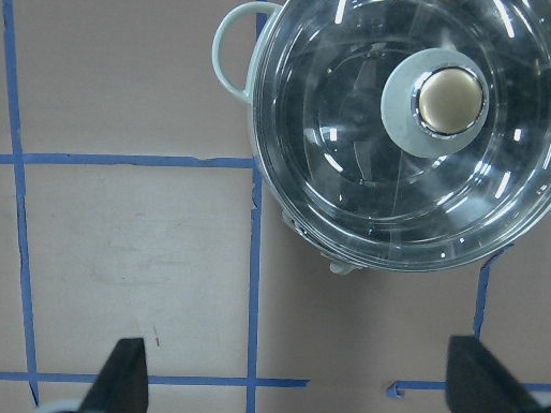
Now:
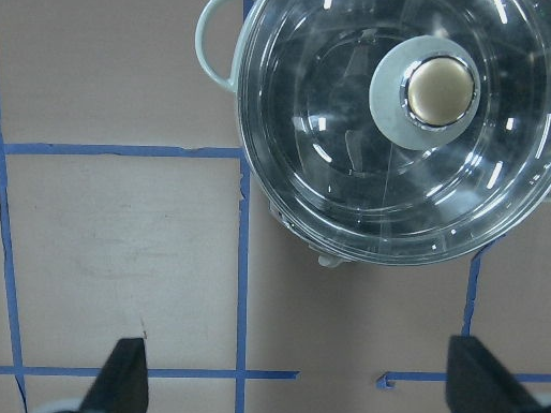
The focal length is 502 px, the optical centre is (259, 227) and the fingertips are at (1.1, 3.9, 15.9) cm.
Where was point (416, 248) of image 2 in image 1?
[425, 255]
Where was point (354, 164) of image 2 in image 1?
[364, 174]
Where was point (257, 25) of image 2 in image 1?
[272, 38]
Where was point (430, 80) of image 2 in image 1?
[440, 90]
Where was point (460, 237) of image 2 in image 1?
[469, 245]
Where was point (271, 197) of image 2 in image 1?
[285, 205]
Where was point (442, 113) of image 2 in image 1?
[452, 122]
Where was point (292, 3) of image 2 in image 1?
[305, 17]
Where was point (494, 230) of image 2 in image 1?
[503, 237]
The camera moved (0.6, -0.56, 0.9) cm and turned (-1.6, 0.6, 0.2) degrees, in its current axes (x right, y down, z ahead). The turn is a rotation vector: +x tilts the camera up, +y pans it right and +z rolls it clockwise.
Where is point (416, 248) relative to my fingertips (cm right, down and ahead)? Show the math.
Match in image 1: (425, 255)
Lens distortion: small
Corrected for the turn = (425, 255) rotated by (1.6, -0.6, -0.2) degrees = (419, 240)
Parallax in y = 240 − 248 = -8 px, too small to triangulate
Depth by eye ≈ 36.5 cm
Right of the camera = (x − centre x) × depth / focal length = (416 − 259) × 36.5 / 502 = 11.4 cm
Down from the camera = (y − centre y) × depth / focal length = (248 − 227) × 36.5 / 502 = 1.5 cm
From the fingertips = (right, down, depth) − fingertips = (11.4, 1.5, 36.5) − (1.1, 3.9, 15.9) = (10.3, -2.4, 20.6) cm
Is that point where the fingertips would close? no
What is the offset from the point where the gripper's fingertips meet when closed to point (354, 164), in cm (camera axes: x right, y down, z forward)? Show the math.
Match in image 1: (364, 174)
Lens distortion: small
Corrected for the turn = (364, 174) rotated by (1.6, -0.6, -0.2) degrees = (359, 160)
Parallax in x = 359 − 354 = 5 px, too small to triangulate
Depth by eye ≈ 39.3 cm
Right of the camera = (x − centre x) × depth / focal length = (354 − 259) × 39.3 / 502 = 7.4 cm
Down from the camera = (y − centre y) × depth / focal length = (164 − 227) × 39.3 / 502 = -4.9 cm
From the fingertips = (right, down, depth) − fingertips = (7.4, -4.9, 39.3) − (1.1, 3.9, 15.9) = (6.3, -8.8, 23.4) cm
Is that point where the fingertips would close? no
